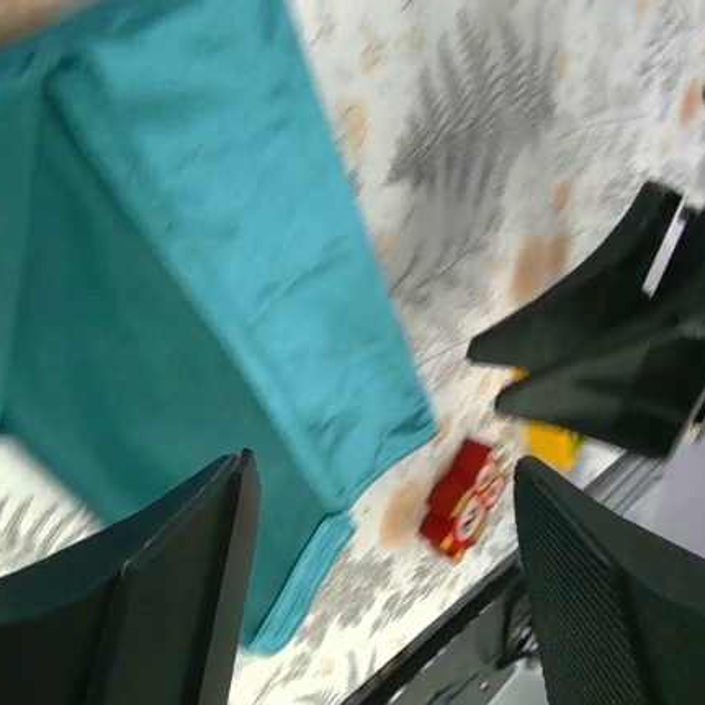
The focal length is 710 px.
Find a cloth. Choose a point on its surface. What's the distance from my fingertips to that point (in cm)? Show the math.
Where the fingertips would meet: at (380, 462), depth ≈ 14.9 cm
Cloth: at (82, 220), depth ≈ 19.7 cm
Ahead = object depth - fingertip depth = 19.7 - 14.9 = 4.8 cm
Right of the fingertips ≈ -8.5 cm
Down from the fingertips ≈ -6.2 cm
Total distance = sqrt(ahead^2 + right^2 + down^2) = sqrt(4.8^2 + (-8.5)^2 + (-6.2)^2) = 11.6 cm
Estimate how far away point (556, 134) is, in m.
0.427
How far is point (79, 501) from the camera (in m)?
0.229
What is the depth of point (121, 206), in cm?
20.6
